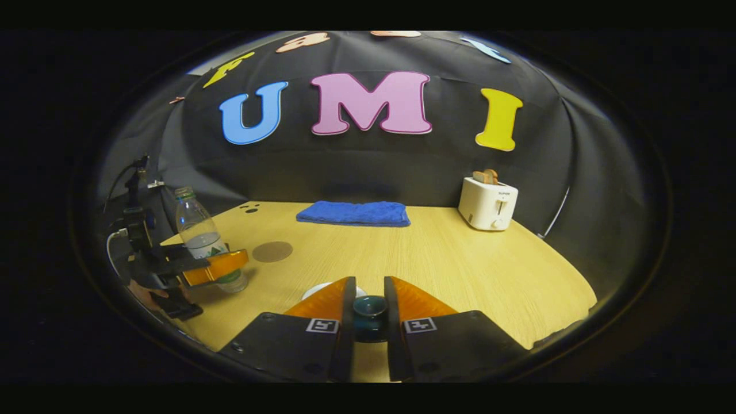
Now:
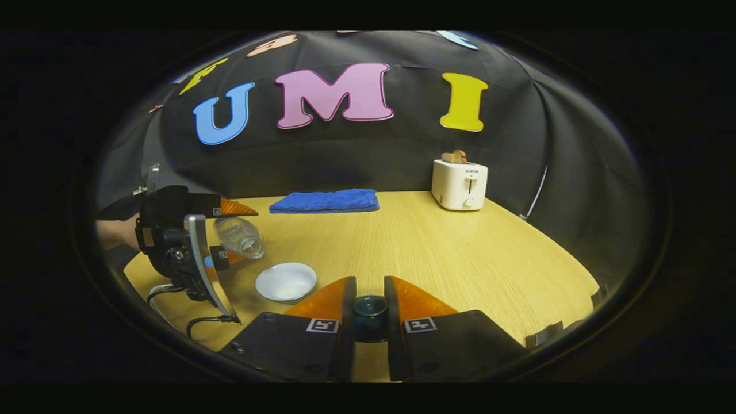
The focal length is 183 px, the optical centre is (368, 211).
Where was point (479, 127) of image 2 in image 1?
[511, 147]
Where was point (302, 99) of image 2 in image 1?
[340, 104]
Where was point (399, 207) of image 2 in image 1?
[428, 224]
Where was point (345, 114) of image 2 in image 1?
[383, 124]
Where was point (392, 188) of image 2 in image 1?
[420, 203]
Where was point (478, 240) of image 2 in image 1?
[506, 261]
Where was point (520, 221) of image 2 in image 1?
[538, 240]
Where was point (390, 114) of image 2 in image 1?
[428, 128]
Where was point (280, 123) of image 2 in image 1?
[315, 128]
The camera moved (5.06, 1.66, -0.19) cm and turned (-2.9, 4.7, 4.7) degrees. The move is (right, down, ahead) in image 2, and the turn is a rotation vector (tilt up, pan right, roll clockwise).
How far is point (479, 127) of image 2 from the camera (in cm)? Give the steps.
Match in image 1: (511, 147)
Lens distortion: too large to triangulate
Depth ≈ 54.3 cm
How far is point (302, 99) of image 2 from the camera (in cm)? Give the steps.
Match in image 1: (340, 104)
Lens distortion: too large to triangulate
Depth ≈ 49.7 cm
